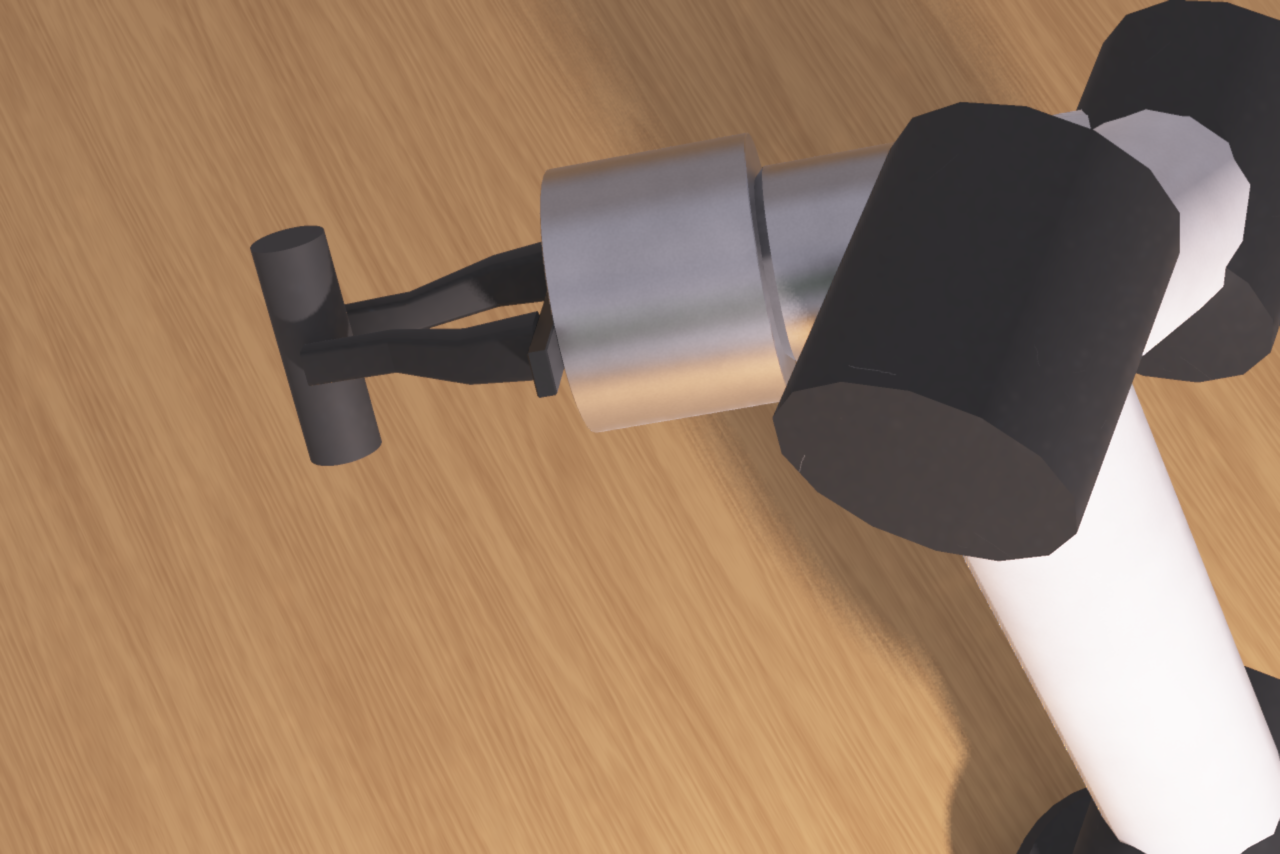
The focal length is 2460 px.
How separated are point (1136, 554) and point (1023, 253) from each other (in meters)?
0.112

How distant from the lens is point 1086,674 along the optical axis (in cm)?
68.4

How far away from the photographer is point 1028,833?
3.037ft

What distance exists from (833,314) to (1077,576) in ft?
0.362

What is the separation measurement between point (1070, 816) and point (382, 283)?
1.216ft

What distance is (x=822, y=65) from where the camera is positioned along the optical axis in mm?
1117

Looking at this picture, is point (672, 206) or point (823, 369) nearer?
point (823, 369)

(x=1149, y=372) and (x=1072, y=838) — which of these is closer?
(x=1149, y=372)

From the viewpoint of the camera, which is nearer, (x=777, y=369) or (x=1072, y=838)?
(x=777, y=369)

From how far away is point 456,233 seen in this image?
3.525 ft

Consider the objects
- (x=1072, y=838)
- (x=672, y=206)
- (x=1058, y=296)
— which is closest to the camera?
(x=1058, y=296)

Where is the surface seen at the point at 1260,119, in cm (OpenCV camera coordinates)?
(17.7, -8.8, 70.2)

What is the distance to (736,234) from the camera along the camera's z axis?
0.713 meters

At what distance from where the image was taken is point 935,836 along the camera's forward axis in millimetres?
957

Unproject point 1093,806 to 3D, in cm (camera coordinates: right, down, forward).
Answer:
(15.1, 12.6, 81.6)

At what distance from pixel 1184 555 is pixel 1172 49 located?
152 millimetres

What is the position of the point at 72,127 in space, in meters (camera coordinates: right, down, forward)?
(-0.253, -0.134, 1.095)

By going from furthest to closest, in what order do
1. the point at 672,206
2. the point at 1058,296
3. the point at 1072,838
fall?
the point at 1072,838 → the point at 672,206 → the point at 1058,296

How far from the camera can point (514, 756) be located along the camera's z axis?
0.969m

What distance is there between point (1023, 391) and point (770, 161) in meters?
0.544

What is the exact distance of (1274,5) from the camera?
1136 mm

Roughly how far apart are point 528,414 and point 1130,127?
0.402 m

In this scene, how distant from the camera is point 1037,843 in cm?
92.0
